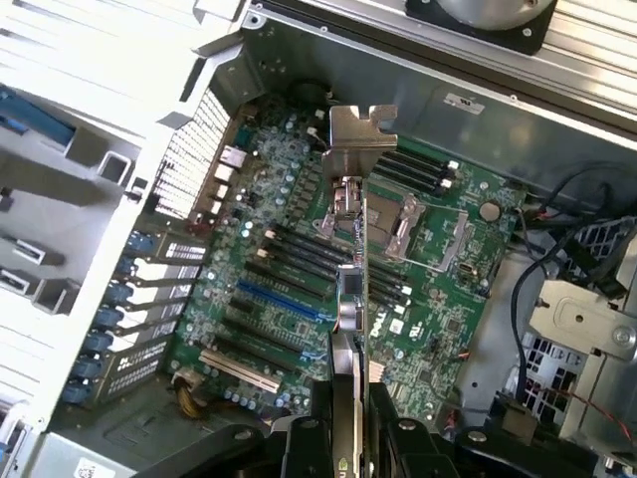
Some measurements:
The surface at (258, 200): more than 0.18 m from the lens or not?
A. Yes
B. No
A.
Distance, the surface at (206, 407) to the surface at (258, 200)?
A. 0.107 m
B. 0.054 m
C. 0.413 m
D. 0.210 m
D.
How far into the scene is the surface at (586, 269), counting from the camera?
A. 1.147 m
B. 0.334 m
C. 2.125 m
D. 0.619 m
B.
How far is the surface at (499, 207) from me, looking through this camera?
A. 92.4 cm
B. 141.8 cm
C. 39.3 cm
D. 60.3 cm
C.
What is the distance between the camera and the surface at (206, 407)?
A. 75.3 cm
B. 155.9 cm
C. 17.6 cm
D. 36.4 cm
D.
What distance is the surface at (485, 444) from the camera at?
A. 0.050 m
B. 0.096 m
B.
